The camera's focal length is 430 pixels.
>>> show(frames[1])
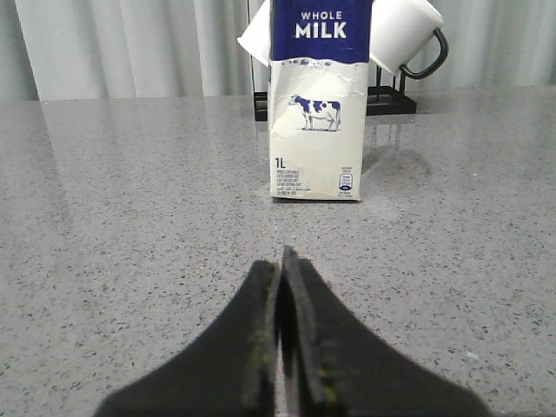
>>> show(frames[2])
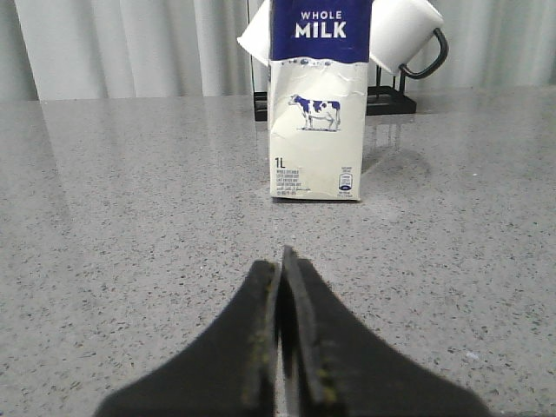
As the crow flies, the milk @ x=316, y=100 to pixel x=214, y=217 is 11.9 cm.
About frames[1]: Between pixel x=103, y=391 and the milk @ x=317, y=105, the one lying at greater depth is the milk @ x=317, y=105.
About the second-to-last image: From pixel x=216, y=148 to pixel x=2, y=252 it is 24.4 cm.
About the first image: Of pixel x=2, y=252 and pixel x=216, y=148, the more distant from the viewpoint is pixel x=216, y=148.
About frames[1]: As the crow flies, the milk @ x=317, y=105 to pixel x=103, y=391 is 22.2 cm.
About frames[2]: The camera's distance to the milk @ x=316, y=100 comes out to 31.3 cm.
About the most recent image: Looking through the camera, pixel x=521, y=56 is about 73.4 cm away.
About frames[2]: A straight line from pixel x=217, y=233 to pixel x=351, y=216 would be 10.2 cm long.
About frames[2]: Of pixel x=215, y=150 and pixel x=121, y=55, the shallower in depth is pixel x=215, y=150.
